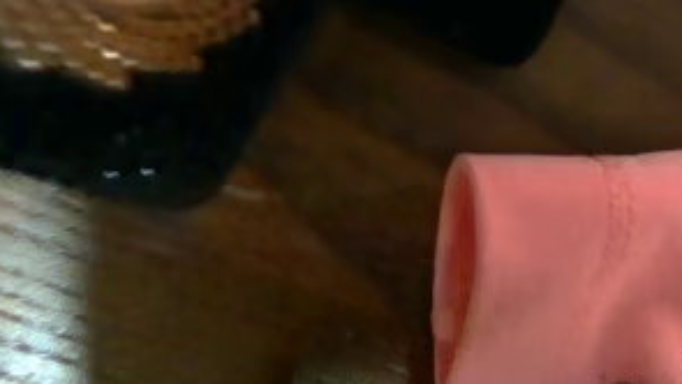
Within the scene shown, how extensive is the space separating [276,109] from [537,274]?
3.9 cm

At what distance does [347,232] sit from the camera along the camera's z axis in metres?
0.097

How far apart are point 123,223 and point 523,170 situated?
0.050 m

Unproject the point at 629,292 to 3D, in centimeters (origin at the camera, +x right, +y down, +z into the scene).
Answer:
(3.9, 1.3, 9.7)

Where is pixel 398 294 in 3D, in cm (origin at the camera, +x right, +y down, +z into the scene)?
(0.8, 1.3, 9.9)

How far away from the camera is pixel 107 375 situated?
0.099 m

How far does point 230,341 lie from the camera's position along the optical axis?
3.90 inches

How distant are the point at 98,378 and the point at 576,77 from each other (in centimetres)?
7.2

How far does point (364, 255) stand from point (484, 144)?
21 mm

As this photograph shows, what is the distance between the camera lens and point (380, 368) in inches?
3.98

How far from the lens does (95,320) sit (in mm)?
97

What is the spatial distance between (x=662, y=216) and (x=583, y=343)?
2.0cm

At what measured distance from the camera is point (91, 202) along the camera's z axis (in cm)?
9.5

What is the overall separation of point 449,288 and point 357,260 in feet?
0.041

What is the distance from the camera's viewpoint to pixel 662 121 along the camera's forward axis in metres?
0.097

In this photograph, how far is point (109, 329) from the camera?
0.098 metres

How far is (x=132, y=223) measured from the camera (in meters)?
0.095

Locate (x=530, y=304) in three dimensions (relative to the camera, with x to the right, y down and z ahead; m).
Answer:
(0.025, 0.015, 0.096)
